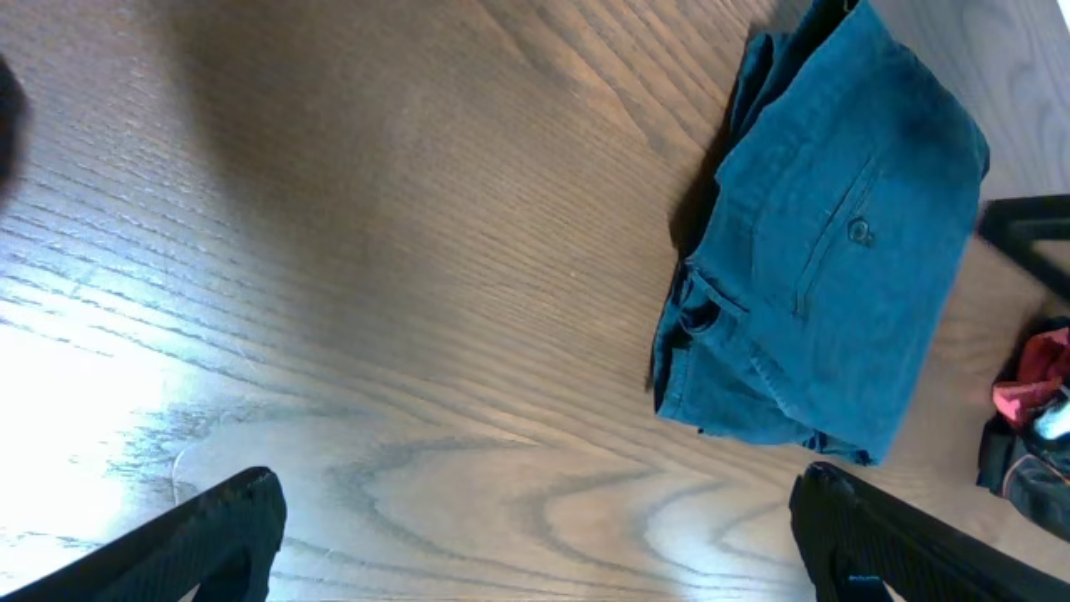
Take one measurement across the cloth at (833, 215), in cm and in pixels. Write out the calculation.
Real size ~ 28.0 cm
Endpoints: (761, 442), (891, 39)
Apparent size = sqrt((891 - 761)**2 + (442 - 39)**2) = 423 px
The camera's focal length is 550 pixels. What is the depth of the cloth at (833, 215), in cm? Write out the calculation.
Distance from the camera = focal length * real size / apparent size = 550 * 28.0 / 423 = 36.4 cm
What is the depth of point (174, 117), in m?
0.193
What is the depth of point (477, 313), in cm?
27.4
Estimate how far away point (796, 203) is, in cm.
34.4
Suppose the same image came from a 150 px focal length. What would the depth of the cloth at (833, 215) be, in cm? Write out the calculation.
Distance from the camera = focal length * real size / apparent size = 150 * 28.0 / 423 = 9.9 cm
